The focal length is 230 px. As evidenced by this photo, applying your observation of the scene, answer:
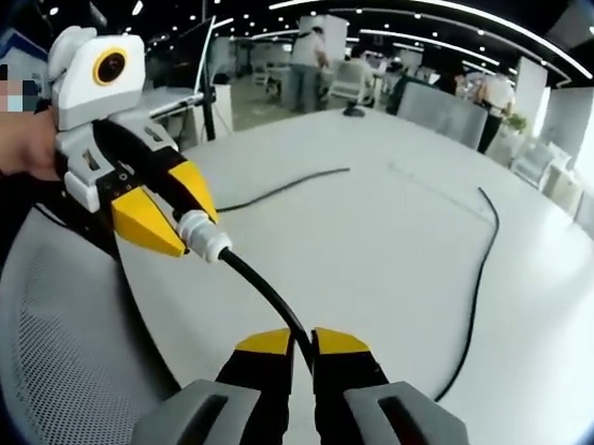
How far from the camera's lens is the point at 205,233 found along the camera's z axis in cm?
11.9

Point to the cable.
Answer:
[262, 290]

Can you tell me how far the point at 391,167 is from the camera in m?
0.522

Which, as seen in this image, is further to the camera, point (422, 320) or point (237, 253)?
point (237, 253)

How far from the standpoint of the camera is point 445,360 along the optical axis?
0.184 metres

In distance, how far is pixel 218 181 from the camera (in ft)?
1.456

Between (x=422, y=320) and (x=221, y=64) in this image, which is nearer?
(x=422, y=320)

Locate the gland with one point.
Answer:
(205, 237)

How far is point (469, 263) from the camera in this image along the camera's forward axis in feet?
0.960

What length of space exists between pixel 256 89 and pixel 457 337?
16.068ft

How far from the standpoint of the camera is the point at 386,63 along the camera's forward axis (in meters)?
2.633

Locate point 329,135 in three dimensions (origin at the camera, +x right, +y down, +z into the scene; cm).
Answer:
(10.1, -27.1, 66.8)

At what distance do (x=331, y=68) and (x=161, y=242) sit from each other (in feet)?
11.042

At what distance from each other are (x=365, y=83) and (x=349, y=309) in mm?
3061

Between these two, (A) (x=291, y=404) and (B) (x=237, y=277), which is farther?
(B) (x=237, y=277)

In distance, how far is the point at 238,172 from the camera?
1.559 feet

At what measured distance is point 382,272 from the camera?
0.286 m

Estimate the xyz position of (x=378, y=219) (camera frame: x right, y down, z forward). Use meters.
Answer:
(0.139, -0.005, 0.369)

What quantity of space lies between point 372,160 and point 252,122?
2768mm
